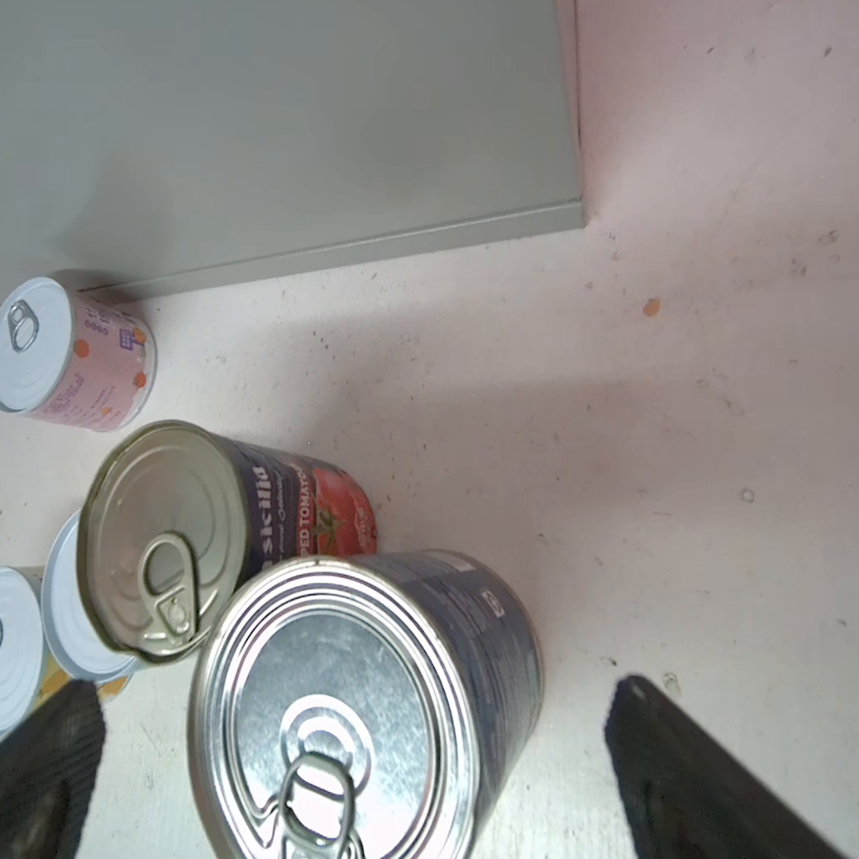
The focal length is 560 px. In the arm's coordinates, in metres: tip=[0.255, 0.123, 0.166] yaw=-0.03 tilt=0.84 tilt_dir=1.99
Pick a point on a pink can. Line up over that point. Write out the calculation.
Pink can: at (69, 357)
Going straight down, the gripper lands at: (434, 660)
Gap right in the image: about -0.212 m
Gap up in the image: about 0.119 m
Image right, in the arm's axes = (cos(yaw), sin(yaw)) = (cos(-0.03), sin(-0.03)) = (1.000, -0.030)
Image up, in the arm's axes = (-sin(yaw), cos(yaw)) = (0.030, 1.000)
Move = gap right * image right + gap up * image up = -0.212 * (1.000, -0.030) + 0.119 * (0.030, 1.000) = (-0.208, 0.125) m
Goal = tip + move = (0.255, 0.123) + (-0.208, 0.125) = (0.047, 0.248) m
Distance to move = sqrt((-0.208)^2 + 0.125^2) = 0.243 m
Lined up already (within 0.02 m)? 0.243 >= 0.02, so no
